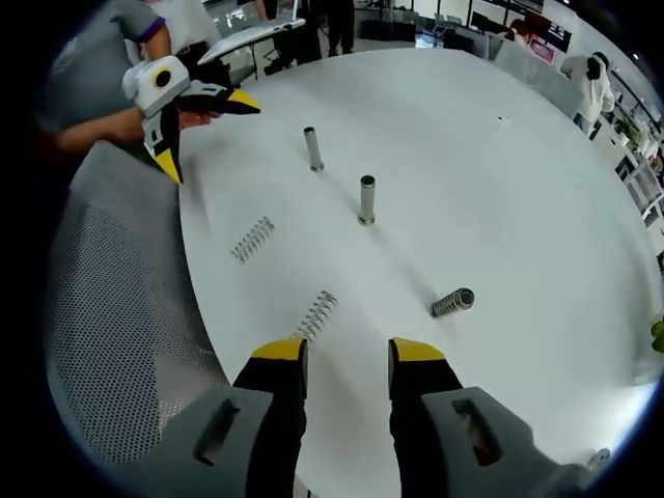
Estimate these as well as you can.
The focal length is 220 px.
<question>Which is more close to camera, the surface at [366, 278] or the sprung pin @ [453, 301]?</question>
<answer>the sprung pin @ [453, 301]</answer>
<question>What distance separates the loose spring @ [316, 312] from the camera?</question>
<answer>17.7 centimetres</answer>
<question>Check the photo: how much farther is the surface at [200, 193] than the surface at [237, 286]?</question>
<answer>6.3 centimetres</answer>
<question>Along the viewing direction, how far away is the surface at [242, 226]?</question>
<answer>22.2 centimetres</answer>
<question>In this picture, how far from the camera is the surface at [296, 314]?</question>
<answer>17.7 centimetres</answer>
